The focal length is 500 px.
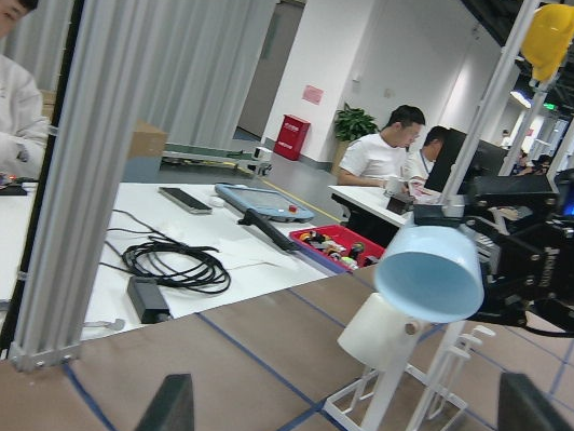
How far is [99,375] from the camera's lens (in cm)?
53.7

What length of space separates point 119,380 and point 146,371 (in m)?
0.03

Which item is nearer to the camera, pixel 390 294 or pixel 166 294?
pixel 390 294

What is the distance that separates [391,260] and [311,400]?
28.2 centimetres

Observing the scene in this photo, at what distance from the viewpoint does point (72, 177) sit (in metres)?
0.46

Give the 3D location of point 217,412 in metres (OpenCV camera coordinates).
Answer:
(-0.074, 0.211, 0.548)

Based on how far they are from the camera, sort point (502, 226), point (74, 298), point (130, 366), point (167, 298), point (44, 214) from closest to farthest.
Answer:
1. point (502, 226)
2. point (44, 214)
3. point (74, 298)
4. point (130, 366)
5. point (167, 298)

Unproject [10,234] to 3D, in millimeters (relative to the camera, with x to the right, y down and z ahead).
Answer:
(-455, 32, 848)

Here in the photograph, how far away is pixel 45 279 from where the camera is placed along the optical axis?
0.49m

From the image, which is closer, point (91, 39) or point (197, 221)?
point (91, 39)

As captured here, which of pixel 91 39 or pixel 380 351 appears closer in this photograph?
pixel 91 39

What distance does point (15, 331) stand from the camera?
52.2 centimetres

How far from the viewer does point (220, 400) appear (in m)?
0.56

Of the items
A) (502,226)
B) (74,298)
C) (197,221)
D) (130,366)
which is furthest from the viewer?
(197,221)

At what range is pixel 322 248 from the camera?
4.185 ft

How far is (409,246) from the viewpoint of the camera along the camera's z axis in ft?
1.31

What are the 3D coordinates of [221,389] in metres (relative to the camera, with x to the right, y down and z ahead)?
(-0.074, 0.198, 0.581)

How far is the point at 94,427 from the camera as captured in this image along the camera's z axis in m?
0.48

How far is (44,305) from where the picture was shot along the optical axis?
501 mm

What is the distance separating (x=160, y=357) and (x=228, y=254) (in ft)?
1.56

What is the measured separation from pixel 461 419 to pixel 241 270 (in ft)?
1.63

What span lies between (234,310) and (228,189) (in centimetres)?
69.9

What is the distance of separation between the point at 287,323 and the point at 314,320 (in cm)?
5.5
